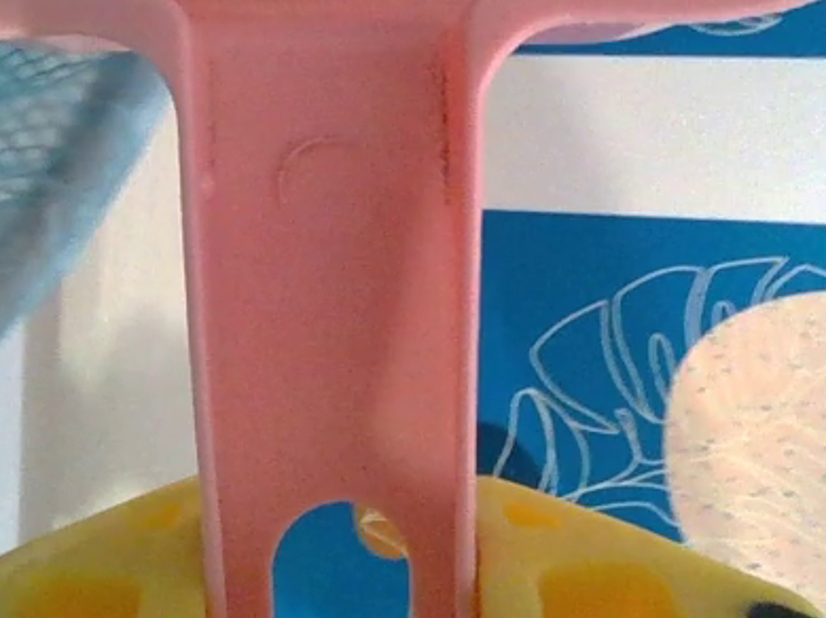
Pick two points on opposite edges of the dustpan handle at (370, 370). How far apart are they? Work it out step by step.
Physical span ≈ 2.5 cm
Edges: (196, 374), (476, 369)
Span in pixels = √((476 - 196)² + (374 - 369)²) = 280 px
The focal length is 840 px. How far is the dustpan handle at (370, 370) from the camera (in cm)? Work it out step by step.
Distance = focal length · physical span / span in pixels = 840 · 2.5 / 280 = 7.5 cm
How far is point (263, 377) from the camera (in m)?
0.08
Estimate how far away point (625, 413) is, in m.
0.58
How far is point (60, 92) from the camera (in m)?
0.11
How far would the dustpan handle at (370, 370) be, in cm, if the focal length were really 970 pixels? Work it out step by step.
Distance = focal length · physical span / span in pixels = 970 · 2.5 / 280 = 8.7 cm
